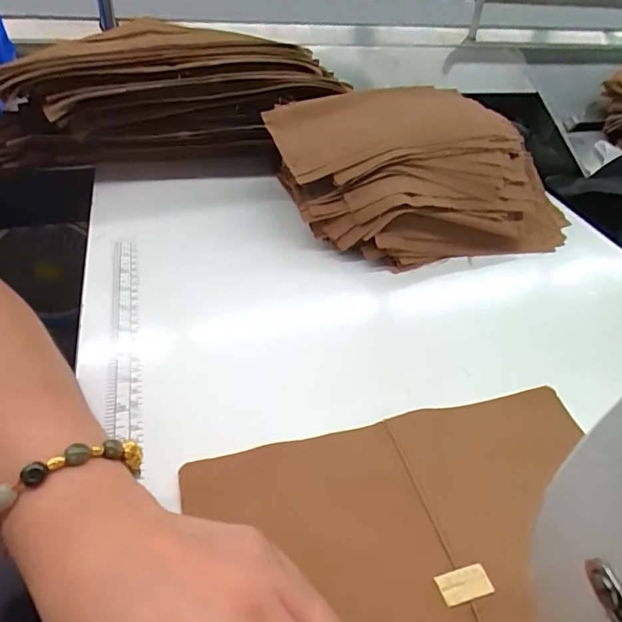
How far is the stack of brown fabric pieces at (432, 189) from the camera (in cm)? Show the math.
Edge pixels: (262, 113), (563, 241)
True size ≈ 34.2 cm
Size in pixels = sqrt((563 - 262)^2 + (241 - 113)^2) = 327 px
Focal length ≈ 470 px
Depth = focal length * true size / size in pixels = 470 * 34.2 / 327 = 49.2 cm
